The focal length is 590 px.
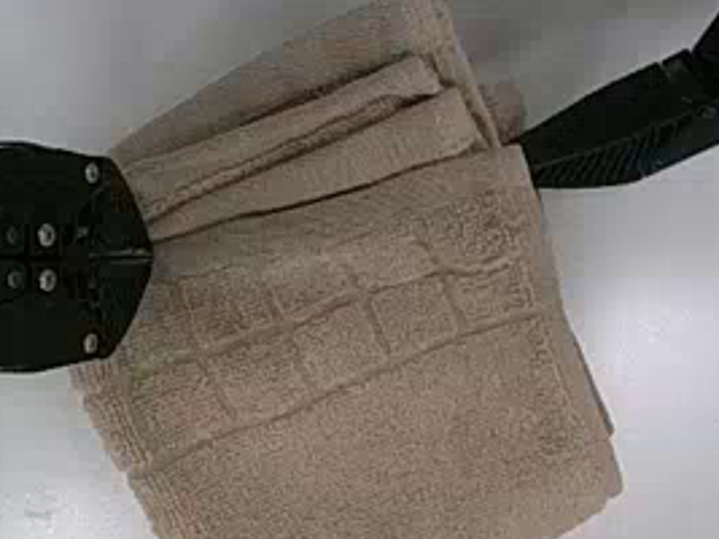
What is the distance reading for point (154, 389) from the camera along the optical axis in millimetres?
215

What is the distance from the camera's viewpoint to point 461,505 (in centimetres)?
25.4

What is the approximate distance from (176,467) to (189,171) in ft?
0.367

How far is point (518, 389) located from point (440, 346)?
41mm

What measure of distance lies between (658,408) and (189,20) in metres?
0.281

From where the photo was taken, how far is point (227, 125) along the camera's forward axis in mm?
197

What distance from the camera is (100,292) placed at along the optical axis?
0.168 metres

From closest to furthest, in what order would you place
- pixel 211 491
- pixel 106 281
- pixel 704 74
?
1. pixel 106 281
2. pixel 704 74
3. pixel 211 491

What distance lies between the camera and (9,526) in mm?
237

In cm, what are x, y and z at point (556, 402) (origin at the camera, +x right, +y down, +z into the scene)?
(8.4, 5.7, 25.3)

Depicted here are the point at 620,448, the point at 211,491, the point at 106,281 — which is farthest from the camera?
the point at 620,448

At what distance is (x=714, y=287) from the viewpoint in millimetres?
284

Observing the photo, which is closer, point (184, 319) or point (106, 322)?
point (106, 322)

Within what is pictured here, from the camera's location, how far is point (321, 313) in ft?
0.735

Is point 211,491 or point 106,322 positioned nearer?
point 106,322

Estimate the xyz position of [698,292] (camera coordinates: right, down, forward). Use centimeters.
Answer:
(16.2, 1.1, 28.2)

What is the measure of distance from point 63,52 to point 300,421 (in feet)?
0.518

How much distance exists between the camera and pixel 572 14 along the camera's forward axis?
0.733 feet

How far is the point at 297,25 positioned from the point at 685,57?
5.31 inches

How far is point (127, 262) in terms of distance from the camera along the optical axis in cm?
18.0

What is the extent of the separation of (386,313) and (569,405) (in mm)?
93

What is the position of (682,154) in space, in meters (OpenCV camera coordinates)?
(0.117, -0.042, 0.212)
